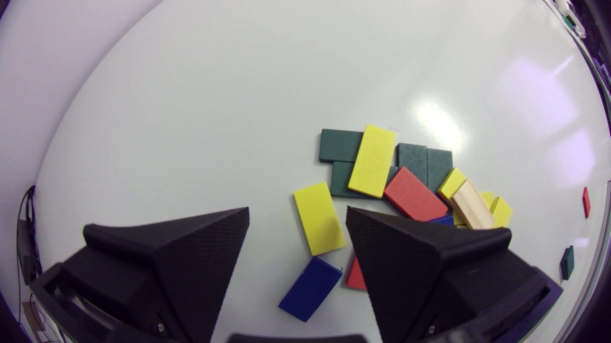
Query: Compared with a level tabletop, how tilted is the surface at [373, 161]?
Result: 2 degrees
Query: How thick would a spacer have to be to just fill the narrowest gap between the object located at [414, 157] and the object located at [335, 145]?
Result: 24 mm
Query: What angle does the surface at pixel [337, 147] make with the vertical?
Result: 89 degrees
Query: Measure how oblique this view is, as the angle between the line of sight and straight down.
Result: 13 degrees
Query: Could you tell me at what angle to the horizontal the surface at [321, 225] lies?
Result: 1 degree
